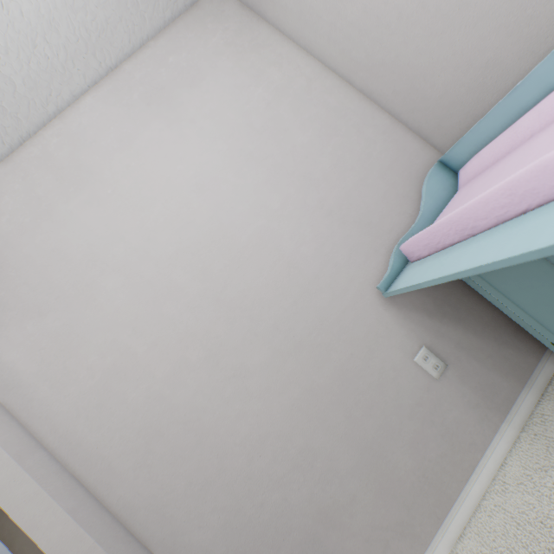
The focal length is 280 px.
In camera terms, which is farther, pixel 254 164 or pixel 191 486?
pixel 254 164

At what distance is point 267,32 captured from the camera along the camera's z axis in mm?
1479

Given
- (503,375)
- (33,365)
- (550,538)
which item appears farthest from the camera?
(503,375)

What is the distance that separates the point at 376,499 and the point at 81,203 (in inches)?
69.5

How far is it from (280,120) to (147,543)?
1.87m

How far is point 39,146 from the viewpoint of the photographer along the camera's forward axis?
4.22 feet

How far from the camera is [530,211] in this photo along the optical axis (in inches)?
24.5

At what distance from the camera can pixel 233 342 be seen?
117 centimetres

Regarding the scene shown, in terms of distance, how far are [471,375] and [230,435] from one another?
1.06m

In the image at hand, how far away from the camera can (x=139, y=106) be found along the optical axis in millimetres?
1355

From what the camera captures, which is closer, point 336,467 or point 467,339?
point 336,467

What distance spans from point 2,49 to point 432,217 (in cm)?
180

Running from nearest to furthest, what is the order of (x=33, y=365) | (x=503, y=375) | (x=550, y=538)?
(x=550, y=538), (x=33, y=365), (x=503, y=375)

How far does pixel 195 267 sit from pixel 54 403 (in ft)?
2.50

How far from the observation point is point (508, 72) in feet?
3.23

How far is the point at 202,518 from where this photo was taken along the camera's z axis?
1.05 metres

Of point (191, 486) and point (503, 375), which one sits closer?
point (191, 486)

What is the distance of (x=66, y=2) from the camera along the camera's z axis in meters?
1.07

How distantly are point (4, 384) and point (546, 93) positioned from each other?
7.05 feet

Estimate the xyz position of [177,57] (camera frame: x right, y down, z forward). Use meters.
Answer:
(-0.51, -1.12, 1.42)

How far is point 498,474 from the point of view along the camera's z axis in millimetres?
1125

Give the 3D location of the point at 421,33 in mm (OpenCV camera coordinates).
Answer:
(559, -939, 1067)

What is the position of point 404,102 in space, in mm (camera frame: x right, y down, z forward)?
(610, -833, 1323)
